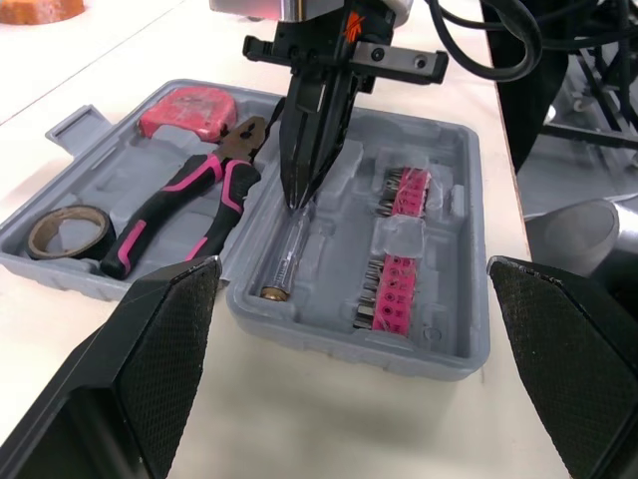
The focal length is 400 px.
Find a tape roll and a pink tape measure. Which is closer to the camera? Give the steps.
Tape roll: at (68, 229), depth ≈ 21.7 cm
Pink tape measure: at (190, 113), depth ≈ 28.5 cm
Comparison: 21.7 < 28.5
Closer to the camera: tape roll
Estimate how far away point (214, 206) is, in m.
0.235
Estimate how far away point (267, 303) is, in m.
0.182
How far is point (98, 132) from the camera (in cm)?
26.0
